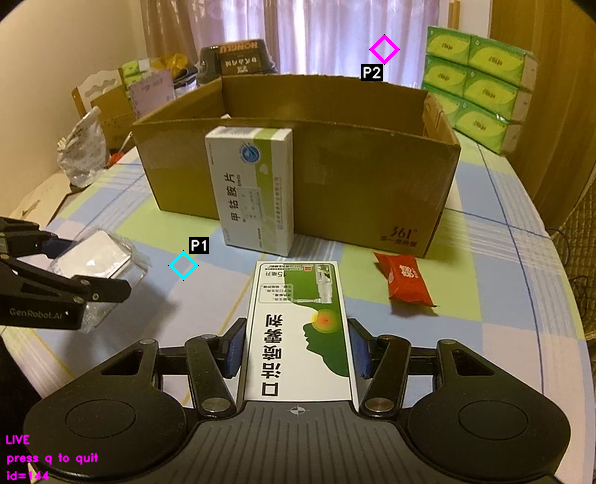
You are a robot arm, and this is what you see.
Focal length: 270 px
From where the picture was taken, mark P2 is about 1.098 m away.
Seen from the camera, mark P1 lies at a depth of 0.270 m.
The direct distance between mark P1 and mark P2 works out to 1.485 m.
